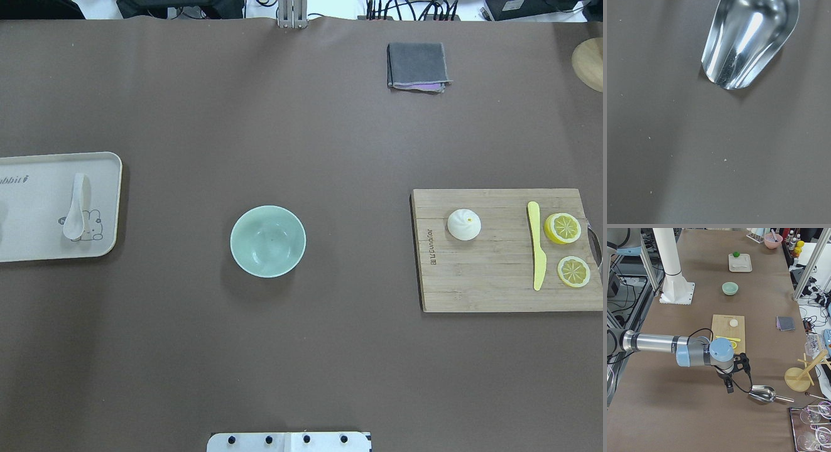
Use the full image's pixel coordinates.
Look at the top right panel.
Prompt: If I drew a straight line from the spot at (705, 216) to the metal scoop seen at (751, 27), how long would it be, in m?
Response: Approx. 0.248 m.

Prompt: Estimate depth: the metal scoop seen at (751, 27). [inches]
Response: Approx. 13.6 in.

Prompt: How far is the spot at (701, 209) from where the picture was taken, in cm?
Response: Approx. 34.8 cm.

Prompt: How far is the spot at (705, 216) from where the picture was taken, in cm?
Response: Approx. 34.7 cm.

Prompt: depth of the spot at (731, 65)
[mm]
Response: Approx. 346 mm.

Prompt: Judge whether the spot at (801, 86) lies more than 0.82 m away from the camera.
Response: No.

